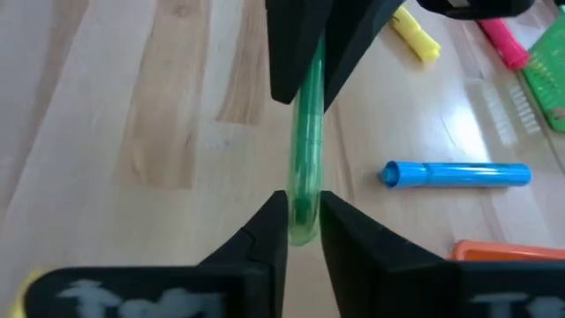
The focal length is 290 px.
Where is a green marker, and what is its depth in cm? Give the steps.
Pixel: (305, 172)
Edges: (292, 139), (322, 141)
Apparent span = sqrt((322 - 292)^2 + (141 - 139)^2) = 30 px
Physical span: about 1.1 cm
Distance from the camera = focal length * physical span / apparent span = 290 * 1.1 / 30 = 10.6 cm
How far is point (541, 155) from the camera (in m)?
0.253
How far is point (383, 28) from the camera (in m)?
0.277
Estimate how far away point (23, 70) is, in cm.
17.5
